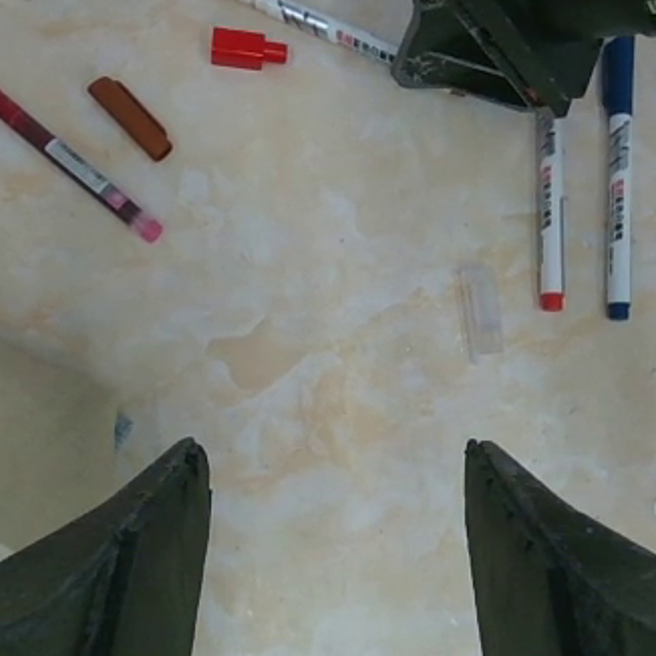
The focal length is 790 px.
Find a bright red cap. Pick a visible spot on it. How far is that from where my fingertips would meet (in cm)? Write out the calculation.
Where the fingertips would meet: pixel (339, 462), depth ≈ 14.9 cm
Bright red cap: pixel (236, 49), depth ≈ 34.6 cm
Forward = object depth - fingertip depth = 34.6 - 14.9 = 19.7 cm
Right of the fingertips ≈ -4.4 cm
Down from the fingertips ≈ -15.7 cm
Total distance = √(forward² + right² + down²) = √(19.7² + (-4.4)² + (-15.7)²) = 25.6 cm
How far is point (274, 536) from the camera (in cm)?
33.6
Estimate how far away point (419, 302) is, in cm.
35.8
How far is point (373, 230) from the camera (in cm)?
35.8
